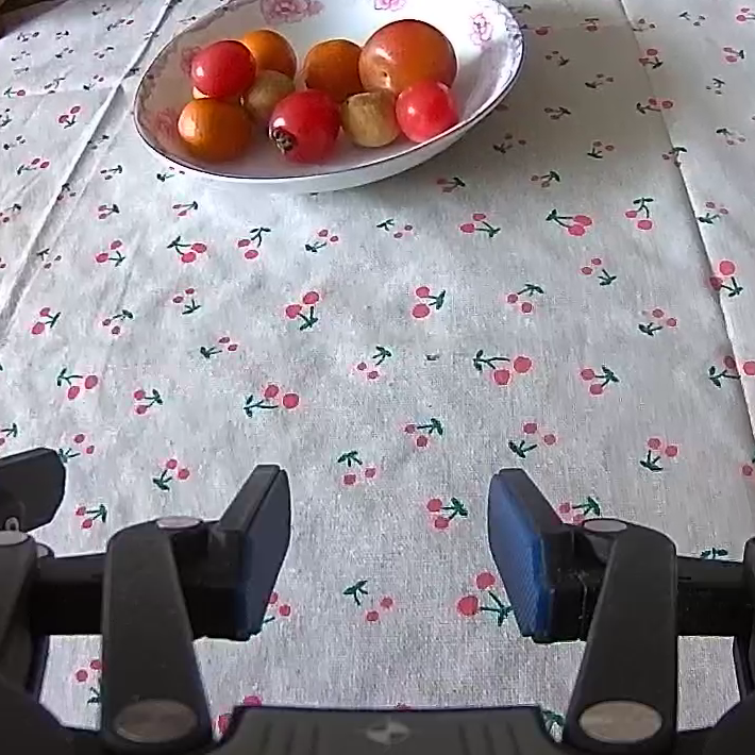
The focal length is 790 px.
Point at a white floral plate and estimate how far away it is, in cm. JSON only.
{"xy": [348, 3], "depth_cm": 41.4}
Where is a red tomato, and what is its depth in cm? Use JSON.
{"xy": [223, 70], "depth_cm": 33.8}
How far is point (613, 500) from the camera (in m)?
0.229
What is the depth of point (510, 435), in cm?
25.0
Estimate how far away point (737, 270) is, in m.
0.278
